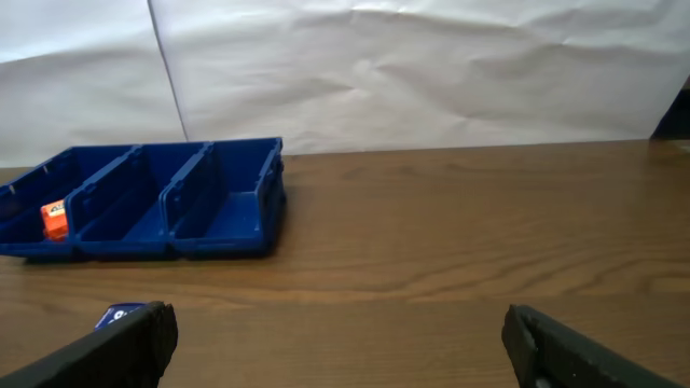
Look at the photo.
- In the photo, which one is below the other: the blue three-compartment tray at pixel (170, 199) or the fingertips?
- The fingertips
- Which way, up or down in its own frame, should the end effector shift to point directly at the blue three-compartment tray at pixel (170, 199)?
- Down
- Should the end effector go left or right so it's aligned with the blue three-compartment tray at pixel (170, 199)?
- Left
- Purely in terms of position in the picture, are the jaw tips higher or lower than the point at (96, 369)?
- Higher
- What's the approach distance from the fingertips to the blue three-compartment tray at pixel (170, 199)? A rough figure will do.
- Roughly 23 cm
